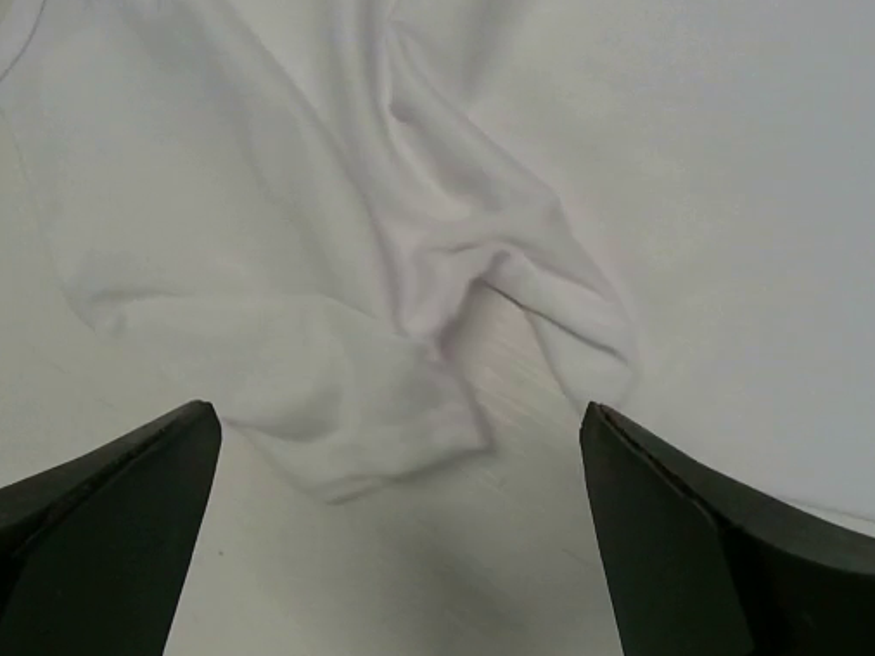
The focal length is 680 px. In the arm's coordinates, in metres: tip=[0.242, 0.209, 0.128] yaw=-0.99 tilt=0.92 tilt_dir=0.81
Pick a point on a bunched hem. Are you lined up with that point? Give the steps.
Bunched hem: pixel (376, 411)
Where the gripper would land, going straight down: (495, 388)
Offset right in the picture ≈ -0.048 m
Offset up in the picture ≈ -0.010 m
Picture right, in the arm's axes = (cos(yaw), sin(yaw)) = (cos(-0.99), sin(-0.99)) = (0.549, -0.836)
Picture up, in the arm's axes = (-sin(yaw), cos(yaw)) = (0.836, 0.549)
Move = offset right × picture right + offset up × picture up = -0.048 × (0.549, -0.836) + (-0.010) × (0.836, 0.549) = (-0.035, 0.035) m
Goal = tip + move = (0.242, 0.209) + (-0.035, 0.035) = (0.207, 0.244) m
Length of the move = √((-0.035)² + 0.035²) = 0.049 m
Lined up (within 0.02 m)? 0.049 ≥ 0.02, so no
